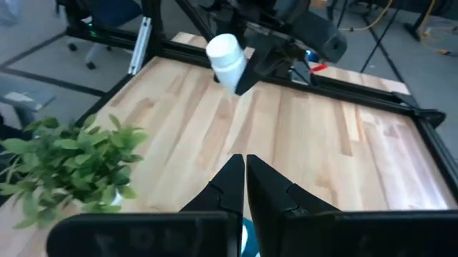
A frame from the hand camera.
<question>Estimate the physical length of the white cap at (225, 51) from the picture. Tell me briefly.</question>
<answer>Probably 2.1 inches.</answer>
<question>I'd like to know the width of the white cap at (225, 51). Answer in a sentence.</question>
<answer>I'd say 1.5 inches.</answer>
